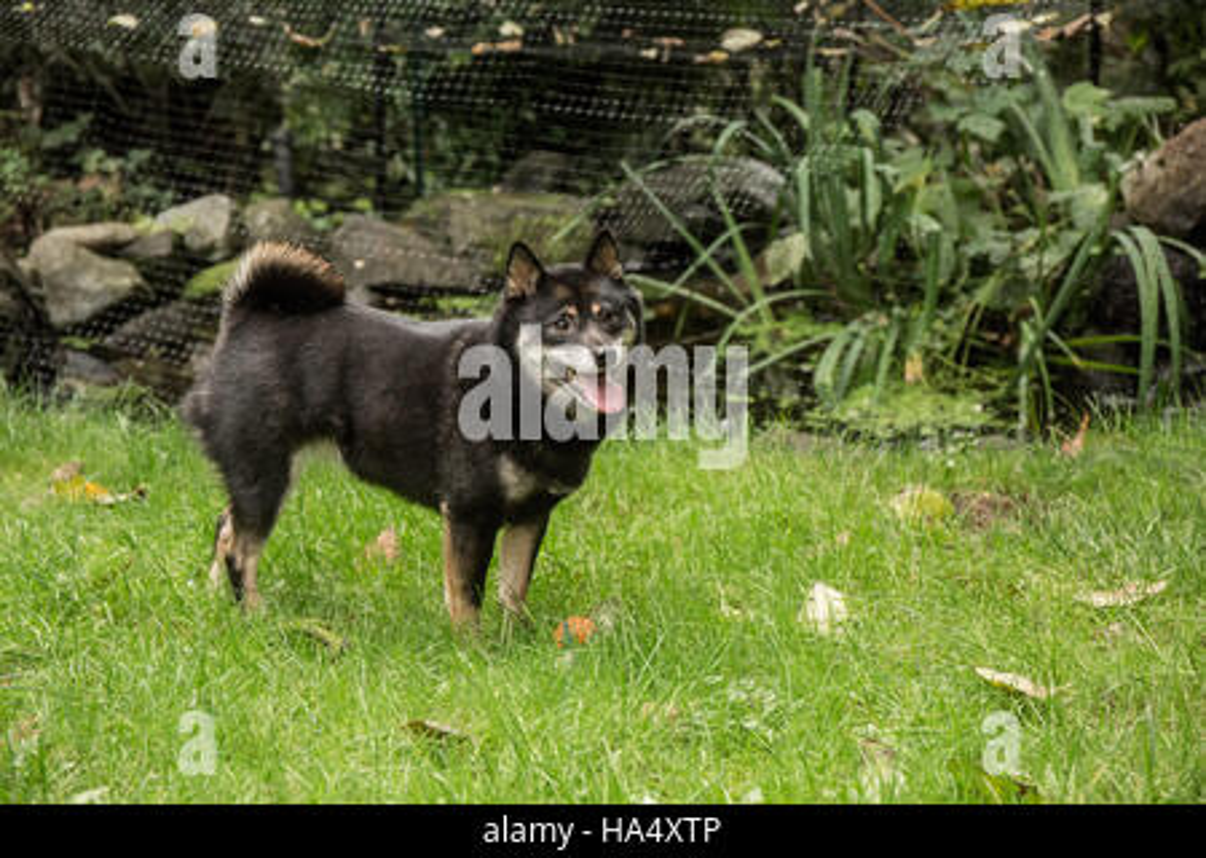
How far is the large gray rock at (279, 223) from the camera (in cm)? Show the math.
Endpoints: (242, 223), (313, 226)
Physical size: about 35.9 cm
Apparent size = sqrt((313 - 242)^2 + (226 - 223)^2) = 71 px
Focal length: about 1270 px
Depth = focal length * physical size / apparent size = 1270 * 35.9 / 71 = 642.2 cm
